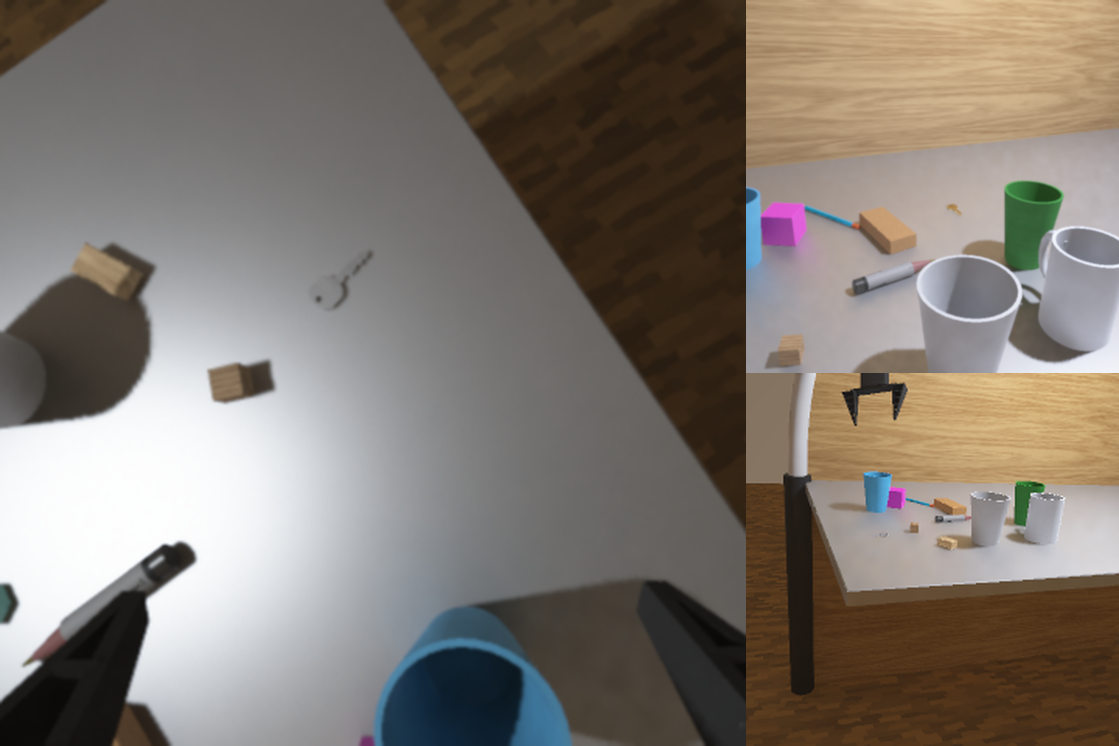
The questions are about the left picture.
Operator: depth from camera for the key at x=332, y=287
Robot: Maybe 36.1 cm.
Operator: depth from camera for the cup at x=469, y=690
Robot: Maybe 32.0 cm.
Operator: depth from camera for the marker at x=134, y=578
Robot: Maybe 34.2 cm.
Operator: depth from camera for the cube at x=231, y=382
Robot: Maybe 34.7 cm.
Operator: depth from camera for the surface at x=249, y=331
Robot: Maybe 37.0 cm.
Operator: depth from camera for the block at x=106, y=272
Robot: Maybe 37.1 cm.
